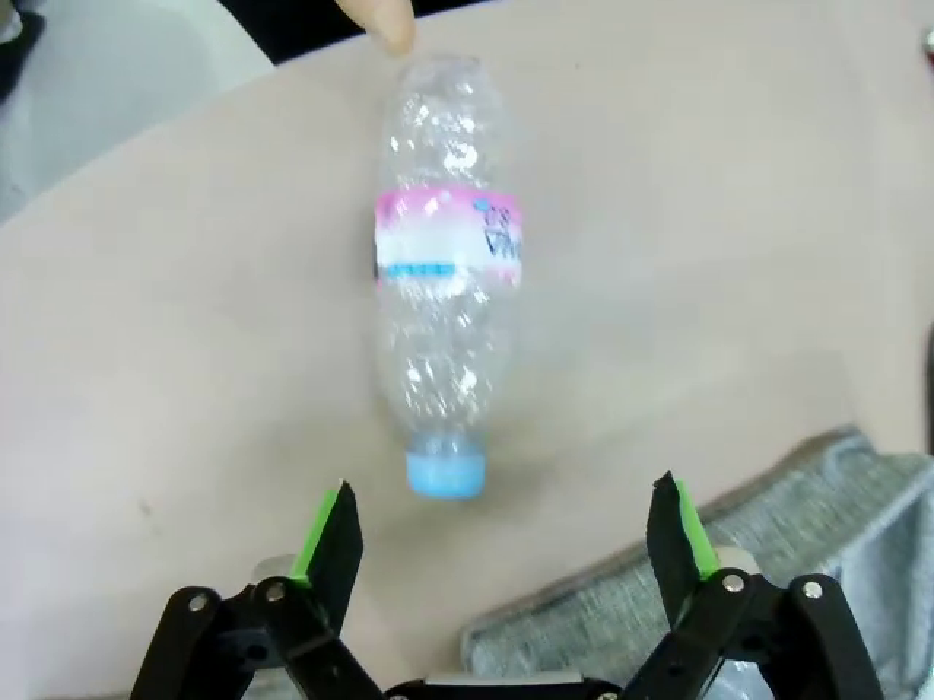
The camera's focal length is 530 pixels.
The estimated width of the bottle at pixel [440, 292] is 2.2 in.
In camera coordinates, the bottle at pixel [440, 292] has a depth of 7.4 in.
